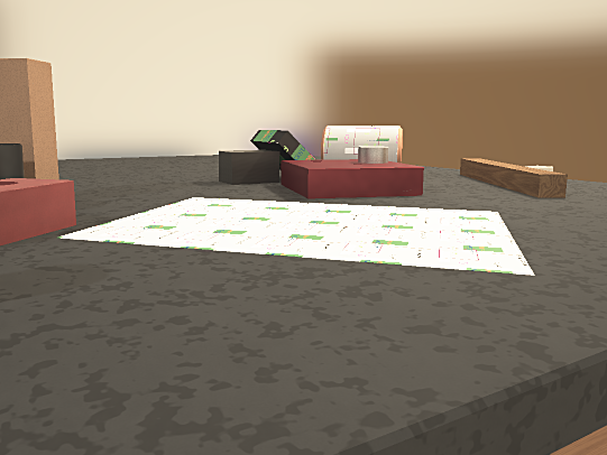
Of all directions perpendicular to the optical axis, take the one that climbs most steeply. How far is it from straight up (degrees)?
11 degrees.

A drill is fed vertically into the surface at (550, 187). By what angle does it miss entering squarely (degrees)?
90 degrees.

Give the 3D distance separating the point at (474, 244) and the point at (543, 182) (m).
0.273 m.

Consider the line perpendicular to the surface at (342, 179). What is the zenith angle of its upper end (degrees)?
90 degrees.

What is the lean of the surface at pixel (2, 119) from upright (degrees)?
0 degrees.

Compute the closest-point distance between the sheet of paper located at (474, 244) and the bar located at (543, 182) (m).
0.124 m.

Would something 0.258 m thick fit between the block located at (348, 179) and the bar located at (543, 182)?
No.

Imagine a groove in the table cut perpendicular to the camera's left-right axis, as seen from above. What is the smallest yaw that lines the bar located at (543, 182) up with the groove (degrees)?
2 degrees.

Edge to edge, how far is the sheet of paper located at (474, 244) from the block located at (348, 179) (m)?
0.030 m.

